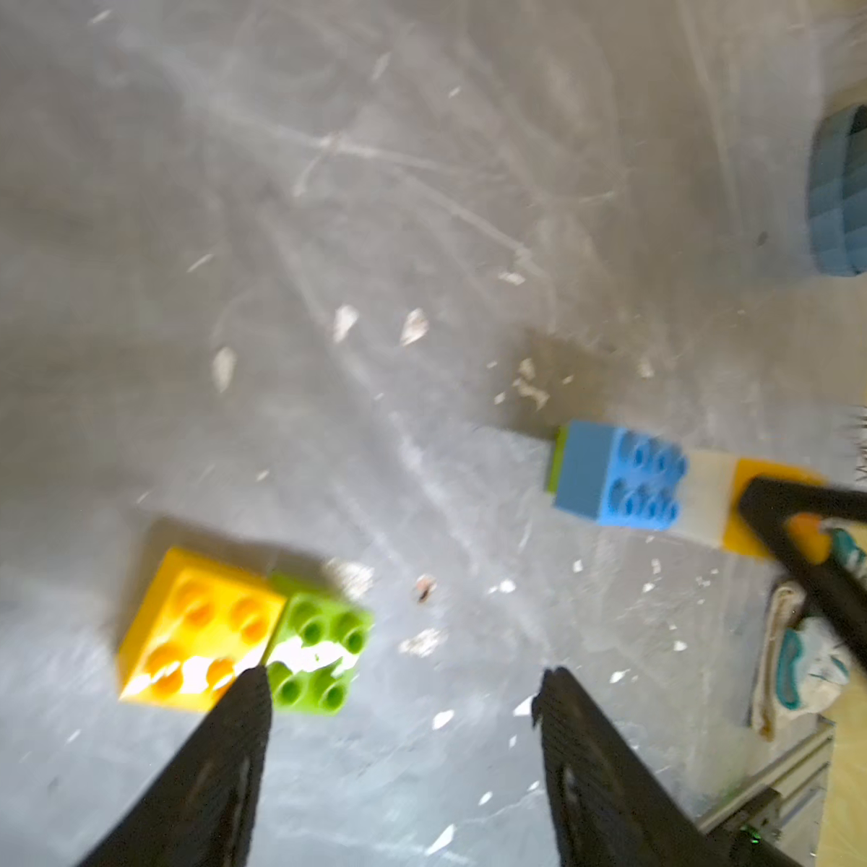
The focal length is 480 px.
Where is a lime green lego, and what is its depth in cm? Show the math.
Pixel: (318, 642)
Endpoints: (270, 642), (364, 648)
Span in the image = sqrt((364 - 270)^2 + (648 - 642)^2) = 94 px
Real span ≈ 3.0 cm
Distance = focal length * real span / span in the image = 480 * 3.0 / 94 = 15.3 cm
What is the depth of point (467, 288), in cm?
19.6
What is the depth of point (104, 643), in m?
0.132
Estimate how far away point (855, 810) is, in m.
0.592
